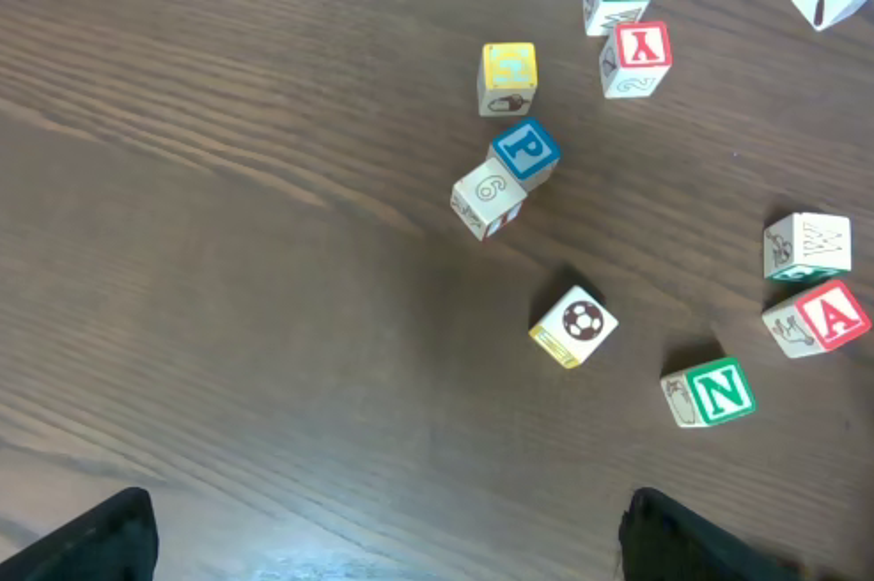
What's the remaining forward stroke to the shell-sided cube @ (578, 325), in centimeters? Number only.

20.0

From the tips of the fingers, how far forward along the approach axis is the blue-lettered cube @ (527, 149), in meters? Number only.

0.263

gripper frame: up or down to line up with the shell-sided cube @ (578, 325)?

down

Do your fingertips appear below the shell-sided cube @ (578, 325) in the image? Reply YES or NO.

YES

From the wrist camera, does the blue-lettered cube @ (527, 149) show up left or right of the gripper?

right

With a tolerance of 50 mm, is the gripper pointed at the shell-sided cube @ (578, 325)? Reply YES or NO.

NO

